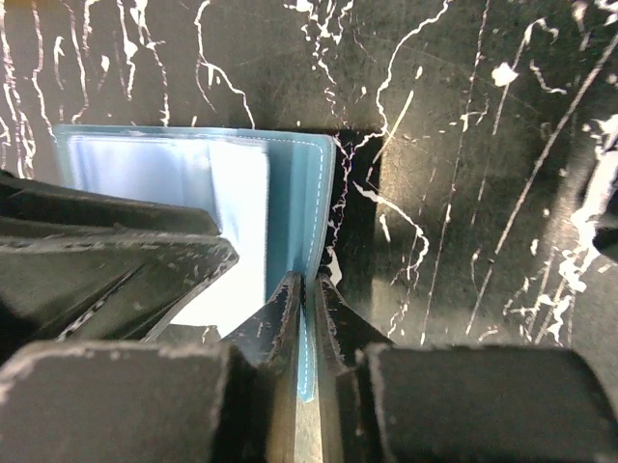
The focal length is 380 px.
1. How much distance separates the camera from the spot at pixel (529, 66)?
11.4 cm
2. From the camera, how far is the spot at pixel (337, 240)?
16.1 cm
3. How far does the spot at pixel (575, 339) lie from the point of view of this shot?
12.9 cm
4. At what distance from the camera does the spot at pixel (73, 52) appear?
20.4 cm
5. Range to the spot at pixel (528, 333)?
13.6 cm
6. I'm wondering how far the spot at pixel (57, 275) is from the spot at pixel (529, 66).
15.9 cm
